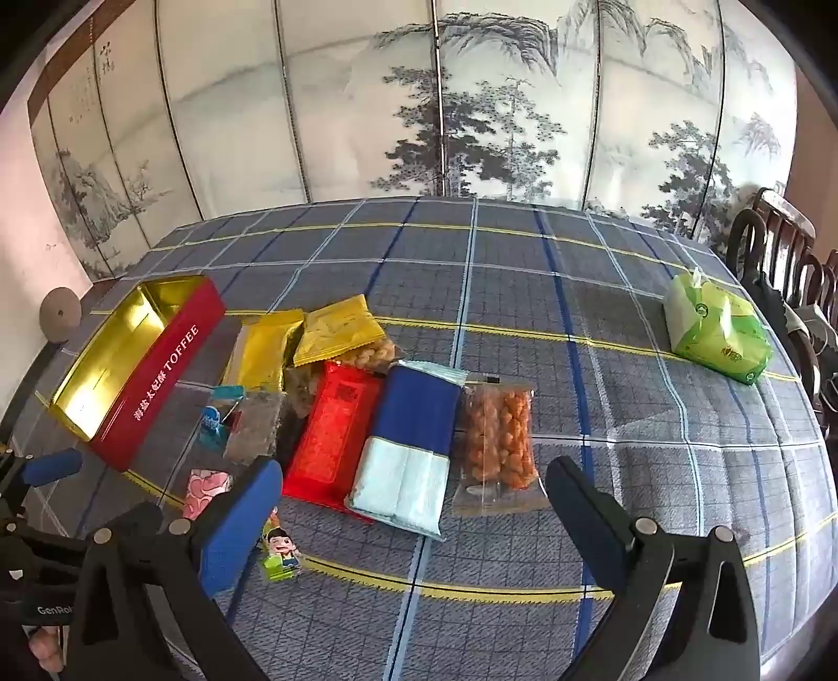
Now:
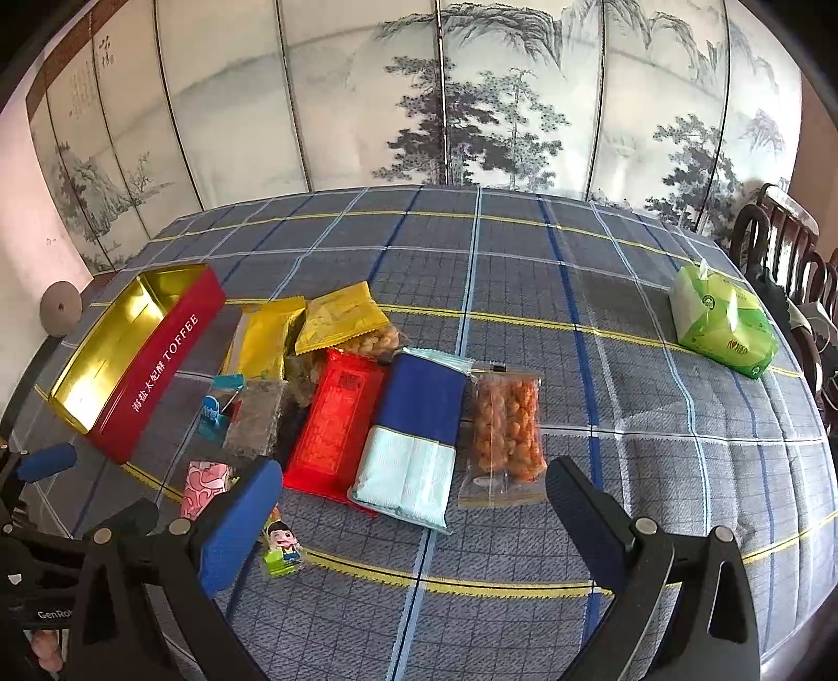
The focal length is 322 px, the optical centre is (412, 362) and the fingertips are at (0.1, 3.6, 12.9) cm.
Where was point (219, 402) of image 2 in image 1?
[219, 412]
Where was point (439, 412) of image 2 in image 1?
[433, 422]
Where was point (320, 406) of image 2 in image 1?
[318, 416]
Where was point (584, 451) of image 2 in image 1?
[576, 460]
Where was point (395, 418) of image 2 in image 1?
[390, 428]
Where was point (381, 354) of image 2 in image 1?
[377, 366]
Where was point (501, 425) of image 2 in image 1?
[494, 435]
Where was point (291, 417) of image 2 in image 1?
[290, 428]
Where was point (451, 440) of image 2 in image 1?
[445, 450]
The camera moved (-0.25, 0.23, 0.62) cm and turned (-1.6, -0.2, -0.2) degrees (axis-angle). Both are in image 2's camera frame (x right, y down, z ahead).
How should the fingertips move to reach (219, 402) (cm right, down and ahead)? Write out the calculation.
Match in image 1: (219, 412)
Lens distortion: too large to triangulate
Estimated depth ≈ 20.7 cm
Right of the camera ≈ -14.4 cm
Down from the camera ≈ 2.9 cm
From the fingertips = (right, down, depth) - fingertips = (-14.4, 2.9, 20.7) - (0.1, 3.6, 12.9) = (-14.5, -0.7, 7.8) cm
Between the fingers? no
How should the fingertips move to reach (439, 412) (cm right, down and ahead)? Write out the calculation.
Match in image 1: (433, 422)
Lens distortion: small
With the camera's turn undone = (433, 422) rotated by (1.6, 0.2, 0.2) degrees = (434, 413)
Parallax in x = 434 - 439 = -5 px, too small to triangulate
Estimated depth ≈ 20.2 cm
Right of the camera = (x - centre x) * depth / focal length = (439 - 412) * 20.2 / 322 = 1.7 cm
Down from the camera = (y - centre y) * depth / focal length = (412 - 362) * 20.2 / 322 = 3.1 cm
From the fingertips = (right, down, depth) - fingertips = (1.7, 3.1, 20.2) - (0.1, 3.6, 12.9) = (1.6, -0.5, 7.3) cm
Between the fingers? no
